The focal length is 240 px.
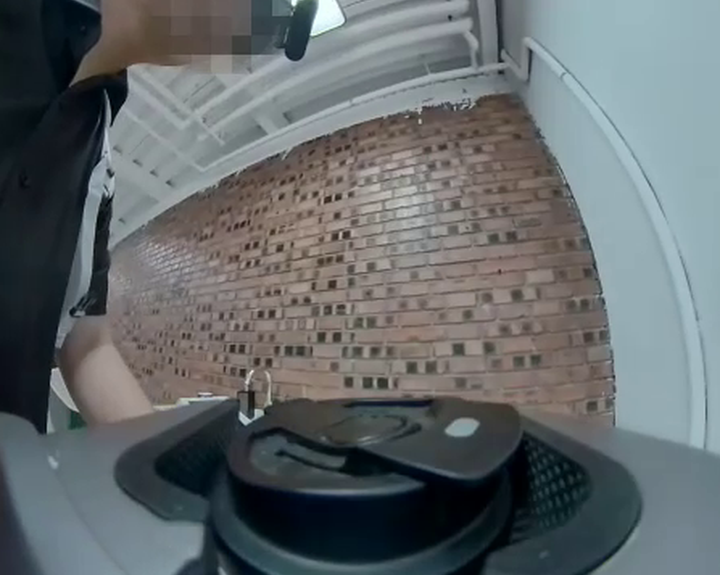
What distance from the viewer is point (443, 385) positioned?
79.7cm

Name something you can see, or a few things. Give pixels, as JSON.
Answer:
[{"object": "round black plastic lid", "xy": [366, 480]}]

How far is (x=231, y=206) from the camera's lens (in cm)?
160.6

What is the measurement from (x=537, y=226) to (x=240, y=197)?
177.7cm

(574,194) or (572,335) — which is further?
(574,194)

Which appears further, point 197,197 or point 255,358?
point 197,197

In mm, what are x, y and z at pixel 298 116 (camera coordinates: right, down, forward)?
(-506, -1404, 1741)

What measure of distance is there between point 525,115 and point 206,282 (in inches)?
83.36

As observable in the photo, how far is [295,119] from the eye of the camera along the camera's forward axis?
1766 millimetres

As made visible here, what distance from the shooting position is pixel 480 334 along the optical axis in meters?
0.801

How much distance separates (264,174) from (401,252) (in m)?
1.193

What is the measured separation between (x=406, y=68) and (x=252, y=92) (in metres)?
1.082

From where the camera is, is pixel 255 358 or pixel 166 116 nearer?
pixel 255 358

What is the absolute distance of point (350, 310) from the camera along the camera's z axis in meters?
1.013

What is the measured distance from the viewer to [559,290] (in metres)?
0.731

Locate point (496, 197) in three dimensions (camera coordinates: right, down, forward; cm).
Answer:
(57.4, -38.0, 91.2)

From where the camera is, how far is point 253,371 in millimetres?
1112

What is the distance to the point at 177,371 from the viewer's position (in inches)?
53.16
